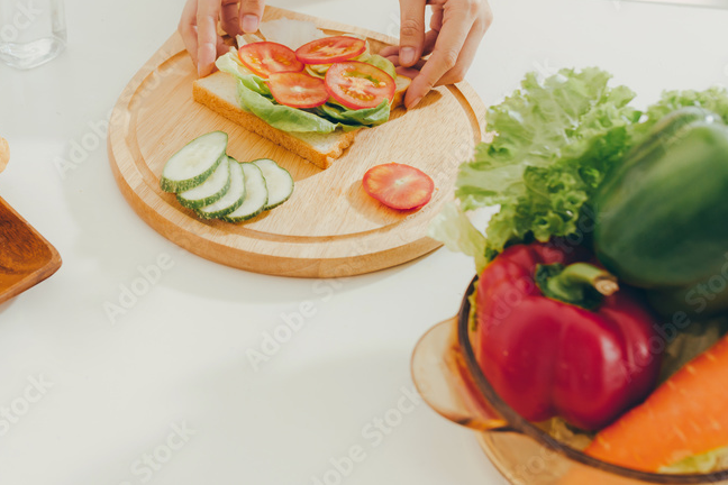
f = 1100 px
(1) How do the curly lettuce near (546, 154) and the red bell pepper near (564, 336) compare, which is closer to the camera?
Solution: The red bell pepper.
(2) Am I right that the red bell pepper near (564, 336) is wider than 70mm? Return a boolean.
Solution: True
